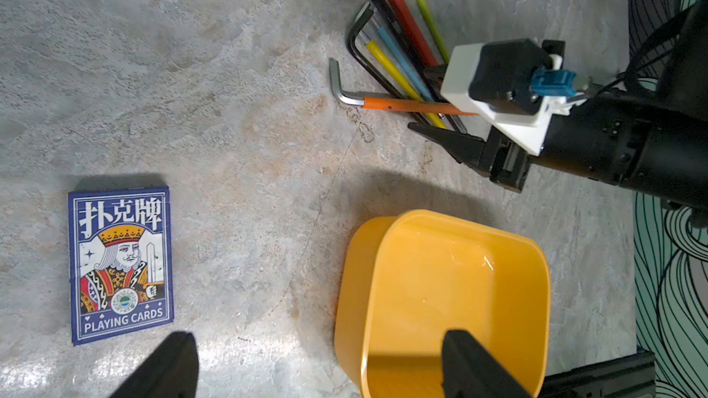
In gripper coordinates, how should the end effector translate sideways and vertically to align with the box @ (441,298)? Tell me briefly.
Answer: Go 13.6 cm to the right and 20.6 cm down.
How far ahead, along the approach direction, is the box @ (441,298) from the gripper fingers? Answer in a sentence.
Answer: The gripper's remaining advance to be level with the box @ (441,298) is 20.0 cm.
